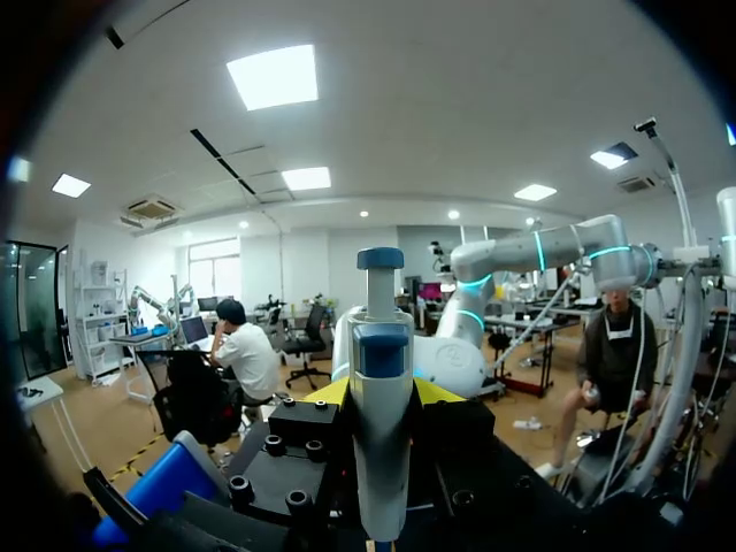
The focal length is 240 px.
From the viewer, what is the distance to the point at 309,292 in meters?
5.037

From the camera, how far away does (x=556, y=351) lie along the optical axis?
3.005 metres

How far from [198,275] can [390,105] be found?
5.662 metres

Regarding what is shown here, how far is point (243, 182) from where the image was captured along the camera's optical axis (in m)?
2.633

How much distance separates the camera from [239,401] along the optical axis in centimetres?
116.2

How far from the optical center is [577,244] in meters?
0.438

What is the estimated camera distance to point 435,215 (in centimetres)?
478.0

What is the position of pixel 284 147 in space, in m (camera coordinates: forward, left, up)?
(2.098, 0.989, 1.459)

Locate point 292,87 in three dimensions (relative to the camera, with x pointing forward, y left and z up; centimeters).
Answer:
(120.6, 61.5, 141.2)

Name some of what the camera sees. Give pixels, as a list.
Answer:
- pipette [380, 344]

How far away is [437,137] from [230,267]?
5.040 metres

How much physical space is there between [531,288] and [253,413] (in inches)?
204.19

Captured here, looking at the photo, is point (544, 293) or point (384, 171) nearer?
point (384, 171)

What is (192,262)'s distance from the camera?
4.772 meters

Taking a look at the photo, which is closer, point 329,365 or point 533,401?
point 533,401

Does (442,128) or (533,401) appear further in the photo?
(442,128)

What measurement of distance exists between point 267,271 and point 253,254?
53.1cm

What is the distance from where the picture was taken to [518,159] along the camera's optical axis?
7.976ft
